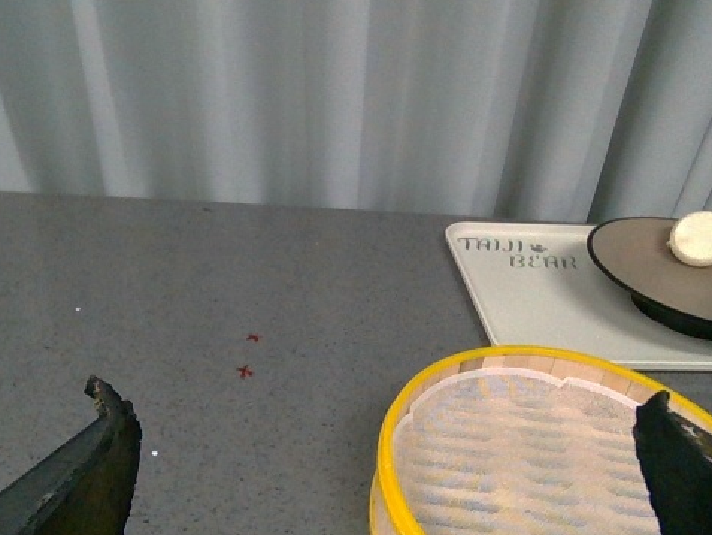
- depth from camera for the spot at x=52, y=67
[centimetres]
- 70.9 centimetres.
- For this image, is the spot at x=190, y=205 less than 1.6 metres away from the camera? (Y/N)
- Y.
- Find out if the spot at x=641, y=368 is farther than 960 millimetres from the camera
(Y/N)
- N.
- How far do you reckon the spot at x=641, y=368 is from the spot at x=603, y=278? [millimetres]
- 164 millimetres.
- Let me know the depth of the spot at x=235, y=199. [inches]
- 30.5 inches.
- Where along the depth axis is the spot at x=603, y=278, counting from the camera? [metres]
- 0.664 metres.
